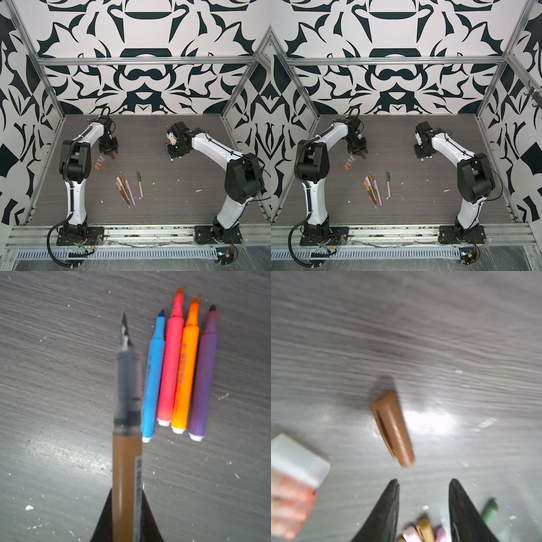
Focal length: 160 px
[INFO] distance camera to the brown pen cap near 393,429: 10 centimeters.
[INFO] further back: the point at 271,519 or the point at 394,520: The point at 271,519.
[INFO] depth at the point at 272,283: 7 centimeters.
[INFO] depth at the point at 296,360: 8 centimeters.
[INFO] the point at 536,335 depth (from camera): 10 centimeters.
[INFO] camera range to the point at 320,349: 8 centimeters.
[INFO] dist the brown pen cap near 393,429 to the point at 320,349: 6 centimeters.
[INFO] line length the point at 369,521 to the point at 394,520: 2 centimeters.
